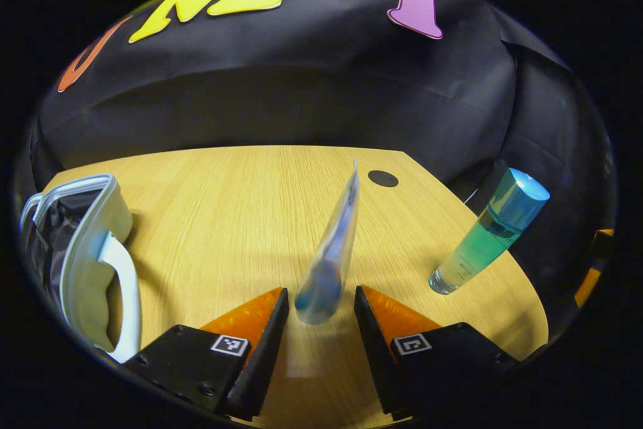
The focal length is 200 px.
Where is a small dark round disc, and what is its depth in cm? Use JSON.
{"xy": [383, 178], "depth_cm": 32.4}
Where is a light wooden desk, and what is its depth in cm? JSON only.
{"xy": [226, 208], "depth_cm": 21.3}
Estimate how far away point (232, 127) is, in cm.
33.2
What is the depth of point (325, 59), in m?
0.275
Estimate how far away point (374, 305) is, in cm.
11.0
